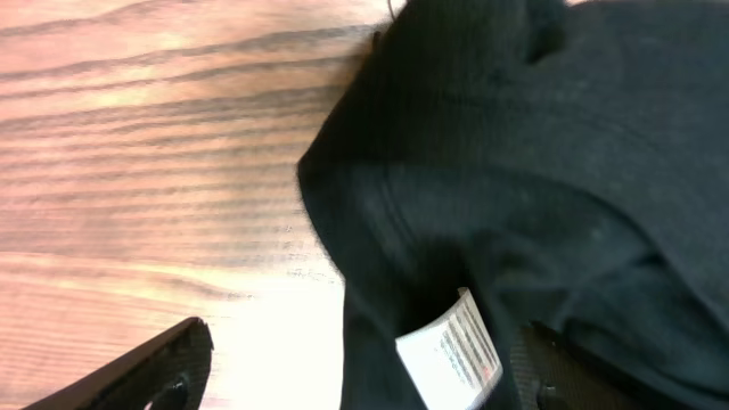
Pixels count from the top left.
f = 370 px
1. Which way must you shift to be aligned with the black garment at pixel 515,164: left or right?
right
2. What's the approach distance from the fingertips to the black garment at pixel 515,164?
about 7.6 cm
